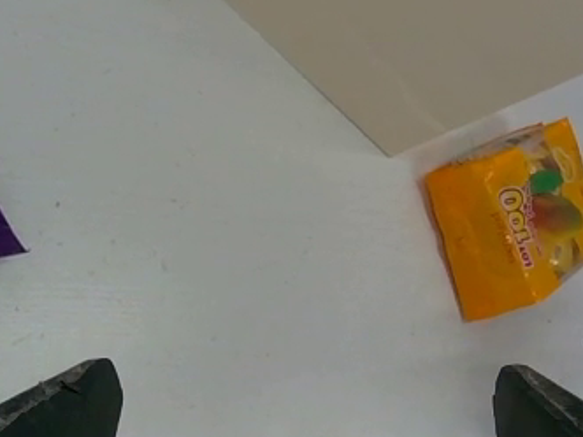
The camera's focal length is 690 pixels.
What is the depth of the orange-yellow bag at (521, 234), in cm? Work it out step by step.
Actual size ≈ 13.5 cm
Endpoints: (494, 141), (541, 299)
Size in the image = √((541 - 494)² + (299 - 141)²) = 165 px
Depth = focal length × actual size / size in the image = 690 × 13.5 / 165 = 56.5 cm
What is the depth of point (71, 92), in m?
0.386
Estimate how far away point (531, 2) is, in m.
0.380
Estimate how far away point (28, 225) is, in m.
0.359
